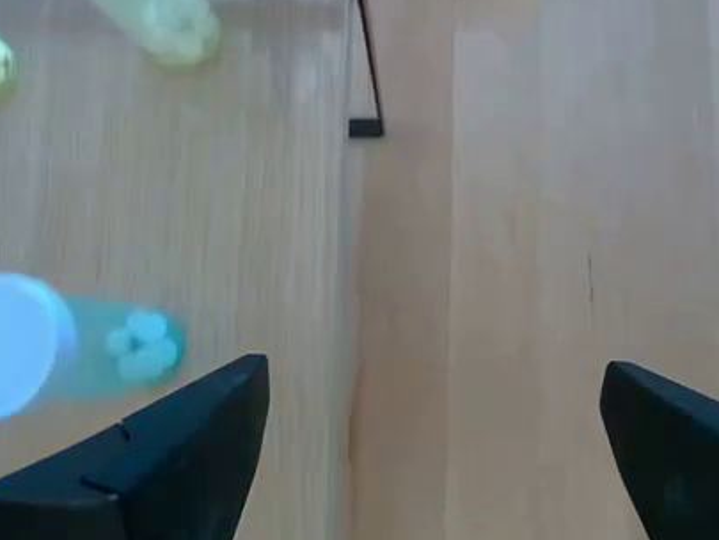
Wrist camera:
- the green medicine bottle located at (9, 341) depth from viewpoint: 11.4 cm
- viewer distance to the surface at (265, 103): 17.3 cm
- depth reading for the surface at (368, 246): 31.4 cm
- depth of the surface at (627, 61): 31.1 cm
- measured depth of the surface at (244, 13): 17.7 cm
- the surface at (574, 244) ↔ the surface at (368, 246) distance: 11.0 cm
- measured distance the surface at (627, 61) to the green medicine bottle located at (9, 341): 32.0 cm
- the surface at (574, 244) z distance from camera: 30.2 cm
